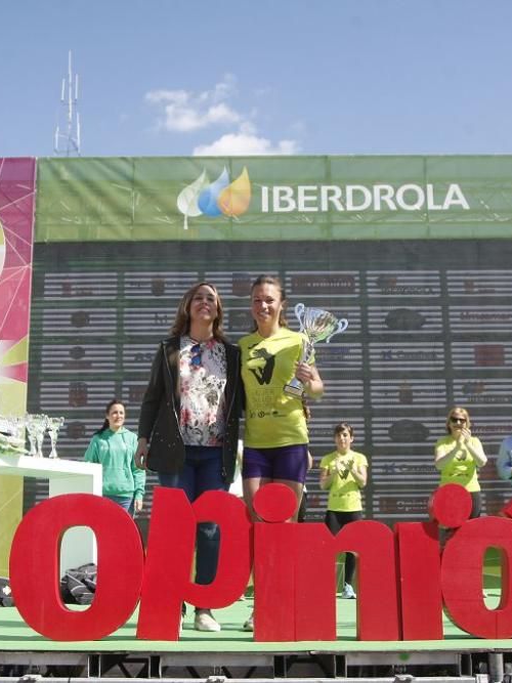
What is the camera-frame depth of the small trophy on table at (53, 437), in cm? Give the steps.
Opposite edges: (56, 417), (50, 458)
Real size across the view ≈ 37.3 cm
Apparent size = √((56 - 50)² + (458 - 417)²) = 41 px
Focal length ≈ 880 px
Distance = focal length × real size / apparent size = 880 × 37.3 / 41 = 800.6 cm
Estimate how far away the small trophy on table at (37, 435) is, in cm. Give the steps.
Opposite edges: (37, 414), (32, 455)
Real size across the view ≈ 35.7 cm
Apparent size = √((37 - 32)² + (455 - 414)²) = 41 px
Distance = focal length × real size / apparent size = 880 × 35.7 / 41 = 766.2 cm
